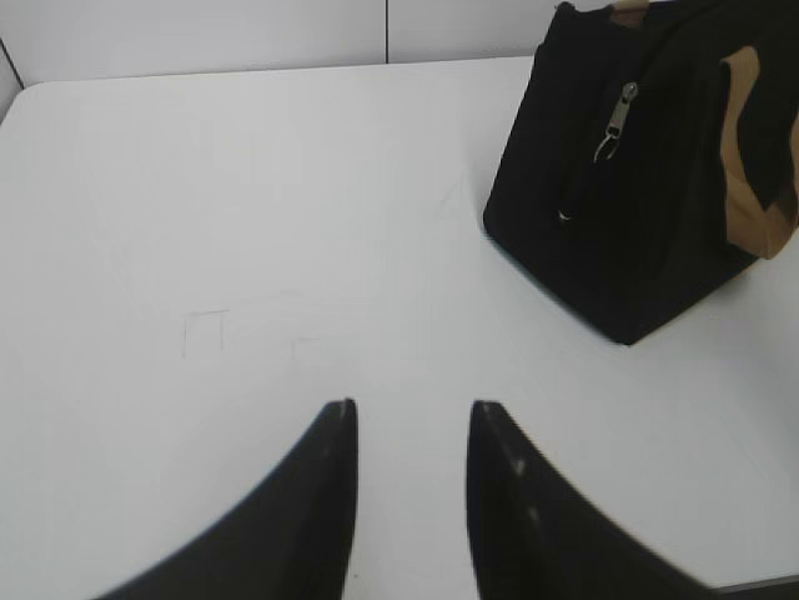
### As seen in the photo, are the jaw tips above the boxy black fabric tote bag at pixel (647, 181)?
no

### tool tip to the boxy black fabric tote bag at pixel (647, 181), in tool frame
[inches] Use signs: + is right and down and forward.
5.2, -0.2, 9.5

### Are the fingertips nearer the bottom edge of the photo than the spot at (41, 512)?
no

